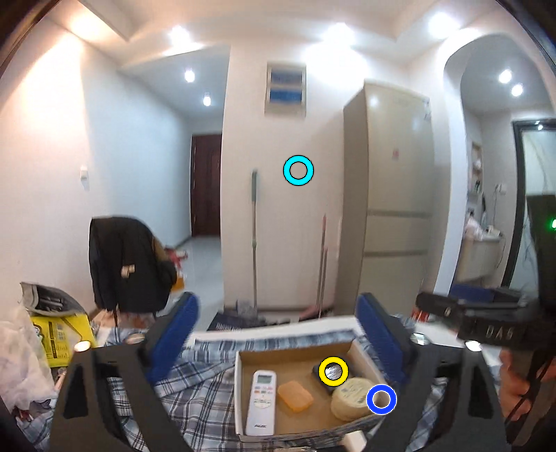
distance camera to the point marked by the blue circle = 24.6 cm
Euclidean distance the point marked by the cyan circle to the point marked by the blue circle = 151.6 cm
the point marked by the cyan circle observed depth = 155.6 cm
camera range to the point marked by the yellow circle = 33.1 cm
